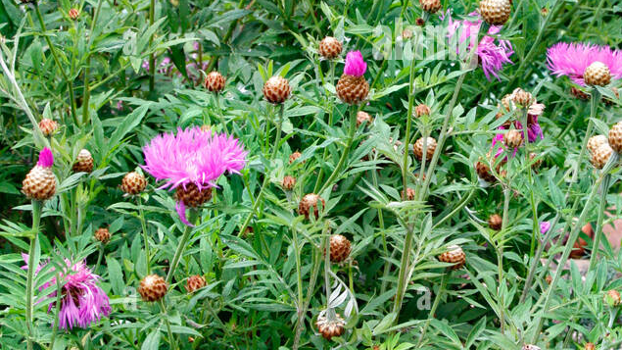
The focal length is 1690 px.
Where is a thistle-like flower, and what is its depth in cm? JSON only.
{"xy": [193, 163], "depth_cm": 101.8}
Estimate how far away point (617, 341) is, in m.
1.05
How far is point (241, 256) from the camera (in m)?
1.10
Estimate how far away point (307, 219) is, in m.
1.06
